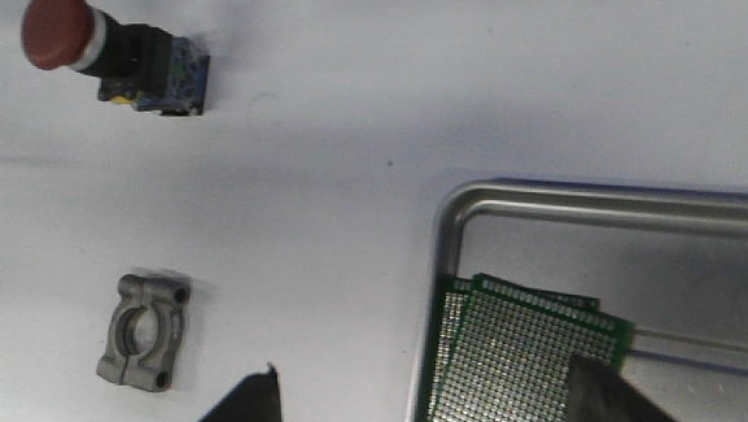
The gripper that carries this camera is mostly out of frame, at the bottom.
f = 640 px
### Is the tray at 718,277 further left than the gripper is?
No

